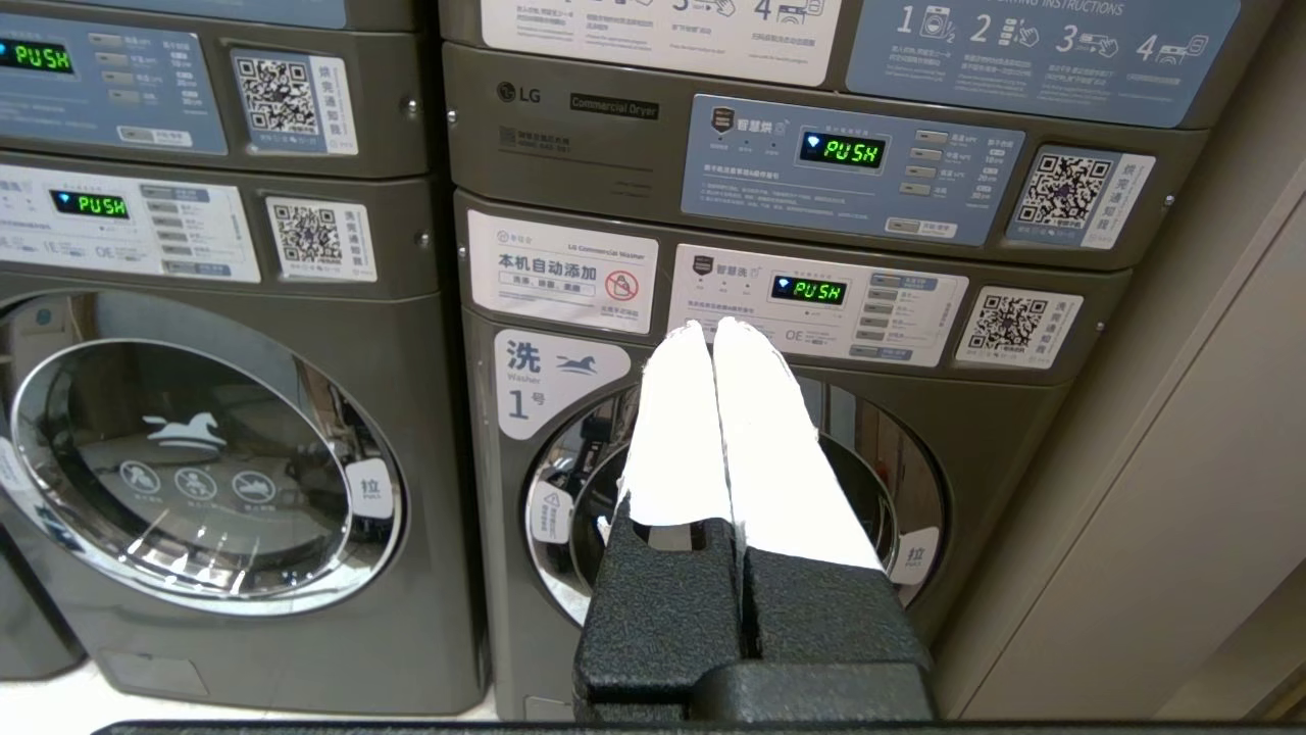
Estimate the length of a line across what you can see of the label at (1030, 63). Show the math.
Actual span ~ 29.5 cm
Opposite edges: (850, 63), (1212, 63)
Span in pixels = 1212 - 850 = 362 px
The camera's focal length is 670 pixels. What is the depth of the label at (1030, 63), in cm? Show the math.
Depth = focal length * actual span / span in pixels = 670 * 29.5 / 362 = 54.6 cm
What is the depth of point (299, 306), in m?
0.725
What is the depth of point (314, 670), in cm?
110.4
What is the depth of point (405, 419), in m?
0.823
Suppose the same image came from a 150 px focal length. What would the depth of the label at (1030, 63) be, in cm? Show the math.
Depth = focal length * actual span / span in pixels = 150 * 29.5 / 362 = 12.2 cm
